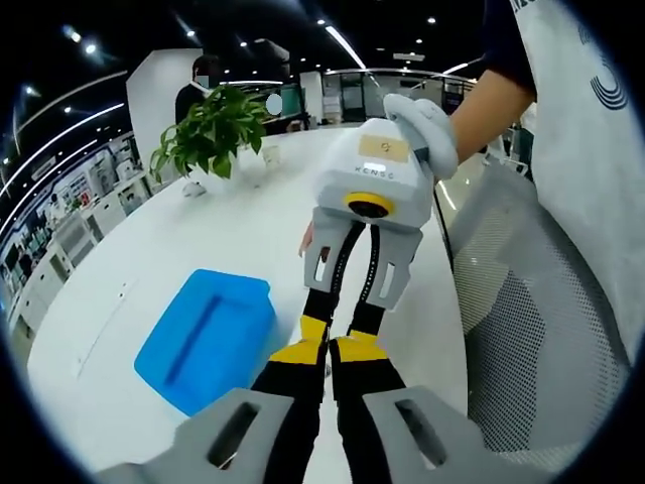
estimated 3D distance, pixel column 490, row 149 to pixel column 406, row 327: 256 cm
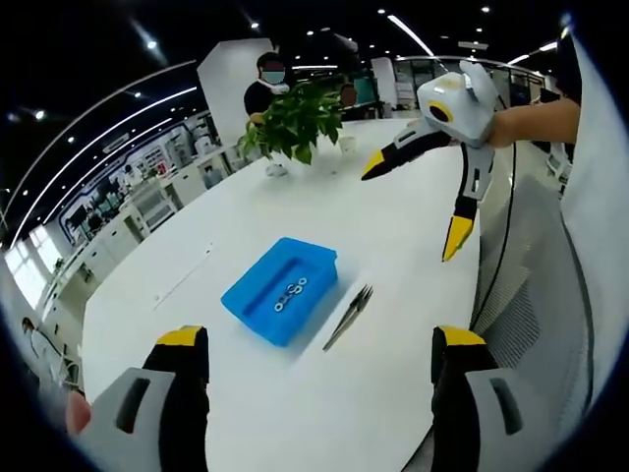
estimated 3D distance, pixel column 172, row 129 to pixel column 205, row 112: 98 cm
